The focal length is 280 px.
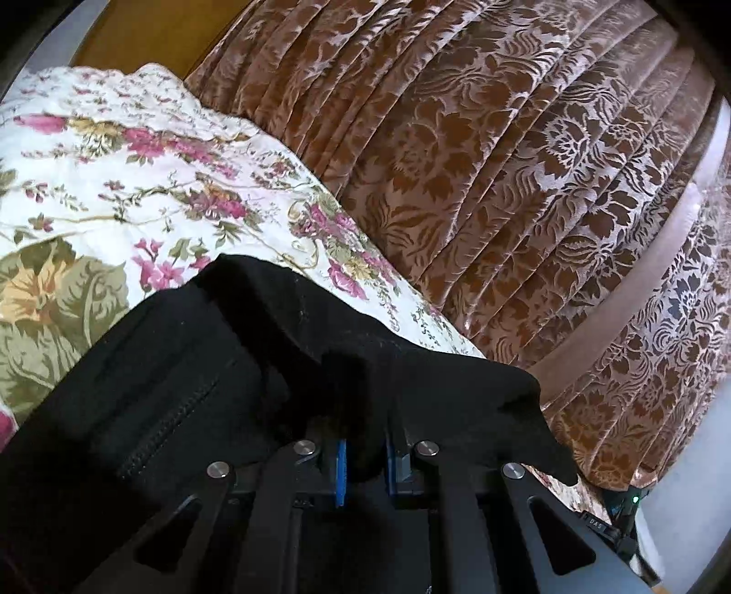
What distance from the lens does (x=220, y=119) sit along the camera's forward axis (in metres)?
0.370

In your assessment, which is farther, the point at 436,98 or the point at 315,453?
the point at 436,98

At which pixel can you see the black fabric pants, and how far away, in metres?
[192, 365], 0.108 metres

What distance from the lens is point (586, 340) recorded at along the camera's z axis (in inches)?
18.59

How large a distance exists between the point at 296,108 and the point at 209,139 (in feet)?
0.634

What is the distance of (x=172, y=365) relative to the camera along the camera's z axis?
100 mm

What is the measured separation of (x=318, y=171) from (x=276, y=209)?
22.5 centimetres

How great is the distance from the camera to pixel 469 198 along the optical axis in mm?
437

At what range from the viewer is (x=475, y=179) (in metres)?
0.412

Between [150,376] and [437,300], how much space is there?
0.530 m

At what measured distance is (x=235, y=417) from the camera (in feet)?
0.363

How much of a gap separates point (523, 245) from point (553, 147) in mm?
208

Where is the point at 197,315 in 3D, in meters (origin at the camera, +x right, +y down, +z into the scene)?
(-0.084, -0.001, 0.126)

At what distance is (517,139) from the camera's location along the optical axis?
0.351 metres

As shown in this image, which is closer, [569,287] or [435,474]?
[435,474]

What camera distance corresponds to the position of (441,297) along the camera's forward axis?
553 mm

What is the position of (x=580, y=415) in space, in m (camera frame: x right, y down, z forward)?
(0.646, 0.289, 0.612)
